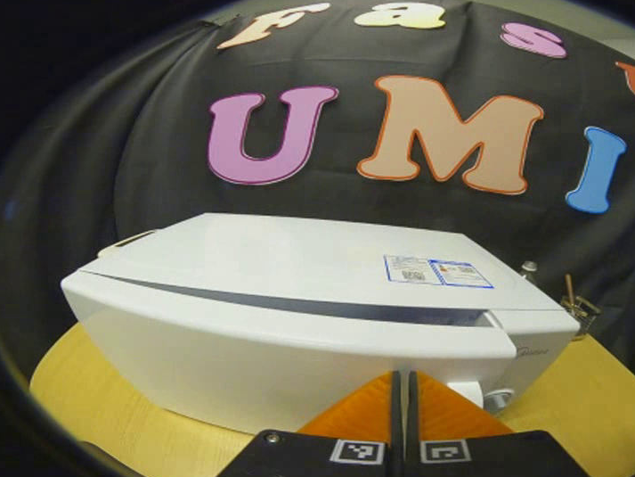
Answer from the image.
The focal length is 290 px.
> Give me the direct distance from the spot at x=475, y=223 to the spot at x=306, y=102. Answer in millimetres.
457 mm
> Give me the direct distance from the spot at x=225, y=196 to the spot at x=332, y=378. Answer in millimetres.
588 mm
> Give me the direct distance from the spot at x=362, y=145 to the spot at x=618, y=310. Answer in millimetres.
840 mm
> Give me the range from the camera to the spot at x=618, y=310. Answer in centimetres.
41.7 cm
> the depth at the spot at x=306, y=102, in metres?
0.533 m
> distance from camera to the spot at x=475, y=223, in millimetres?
524 mm
